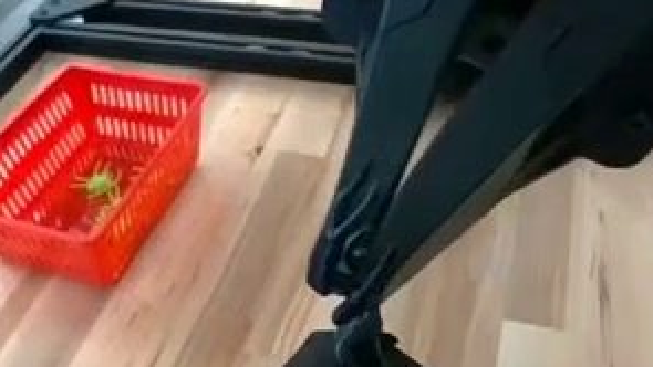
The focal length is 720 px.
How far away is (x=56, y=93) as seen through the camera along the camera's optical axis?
493 millimetres

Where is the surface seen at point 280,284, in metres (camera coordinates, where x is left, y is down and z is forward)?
(0.028, 0.060, 0.420)

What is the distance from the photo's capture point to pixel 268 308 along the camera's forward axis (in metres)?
0.407

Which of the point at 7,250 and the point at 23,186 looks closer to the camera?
the point at 7,250

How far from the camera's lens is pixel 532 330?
389mm

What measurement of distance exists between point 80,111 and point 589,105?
1.442 ft

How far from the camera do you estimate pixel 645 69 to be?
128 mm

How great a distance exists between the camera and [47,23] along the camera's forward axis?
2.053 feet

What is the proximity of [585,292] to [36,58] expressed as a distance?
47.6 cm

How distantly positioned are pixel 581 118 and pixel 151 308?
1.057ft

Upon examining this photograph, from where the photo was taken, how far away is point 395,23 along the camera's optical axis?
107mm

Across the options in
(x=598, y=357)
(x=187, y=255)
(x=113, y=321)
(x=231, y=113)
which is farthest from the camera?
(x=231, y=113)

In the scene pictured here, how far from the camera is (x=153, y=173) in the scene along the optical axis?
17.28 inches

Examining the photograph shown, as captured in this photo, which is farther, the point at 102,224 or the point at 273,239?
the point at 273,239

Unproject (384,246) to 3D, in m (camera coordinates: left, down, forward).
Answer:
(-0.007, 0.008, 0.094)

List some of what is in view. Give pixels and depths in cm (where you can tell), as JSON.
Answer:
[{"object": "tiny jagged black trinket", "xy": [344, 310]}, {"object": "green trinket", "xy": [100, 184], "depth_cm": 48.6}]

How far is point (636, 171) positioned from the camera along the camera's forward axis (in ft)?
1.585

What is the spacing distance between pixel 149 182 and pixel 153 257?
0.047 metres
